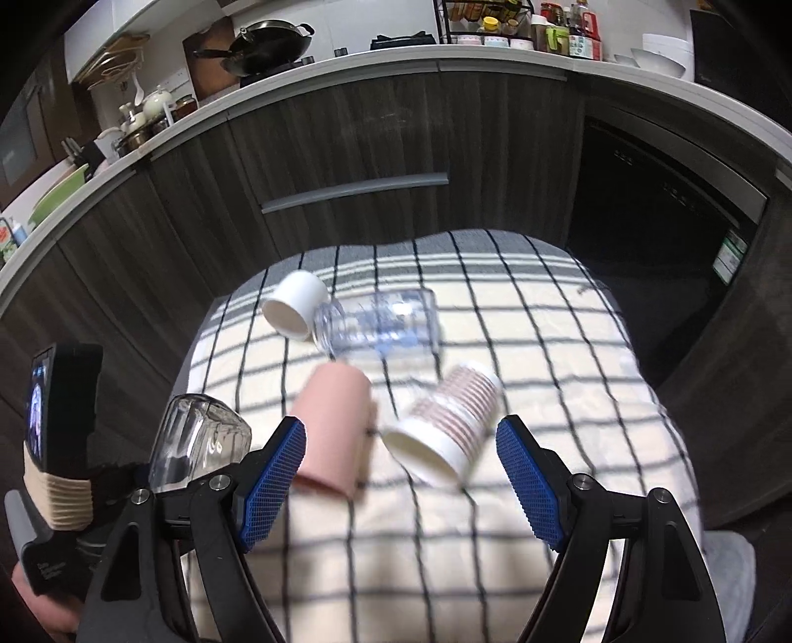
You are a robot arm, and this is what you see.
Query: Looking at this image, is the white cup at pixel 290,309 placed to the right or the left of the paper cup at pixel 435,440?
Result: left
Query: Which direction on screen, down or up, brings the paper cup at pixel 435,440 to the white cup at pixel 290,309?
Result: up
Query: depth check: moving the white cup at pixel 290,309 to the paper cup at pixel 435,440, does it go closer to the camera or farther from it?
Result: closer
